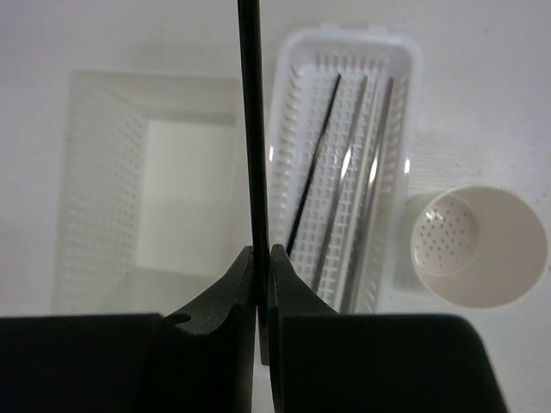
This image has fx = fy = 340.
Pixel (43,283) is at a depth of 340 mm.
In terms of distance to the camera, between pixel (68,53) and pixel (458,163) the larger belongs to pixel (68,53).
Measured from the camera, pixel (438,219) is 275 mm away.
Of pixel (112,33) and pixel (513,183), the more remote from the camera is pixel (112,33).
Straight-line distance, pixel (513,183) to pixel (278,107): 195 mm.
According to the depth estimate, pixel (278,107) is 256 mm from the camera.
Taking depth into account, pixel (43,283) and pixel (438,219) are 379 mm apart.
